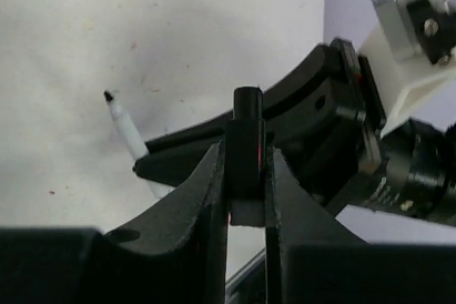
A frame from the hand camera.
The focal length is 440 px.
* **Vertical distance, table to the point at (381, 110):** 0.188 metres
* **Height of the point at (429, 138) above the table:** 0.208 metres
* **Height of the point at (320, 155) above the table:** 0.162 metres
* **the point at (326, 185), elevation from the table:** 0.162 metres
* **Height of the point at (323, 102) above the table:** 0.163 metres
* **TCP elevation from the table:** 0.155 metres
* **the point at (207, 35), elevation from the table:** 0.000 metres
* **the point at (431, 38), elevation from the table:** 0.209 metres
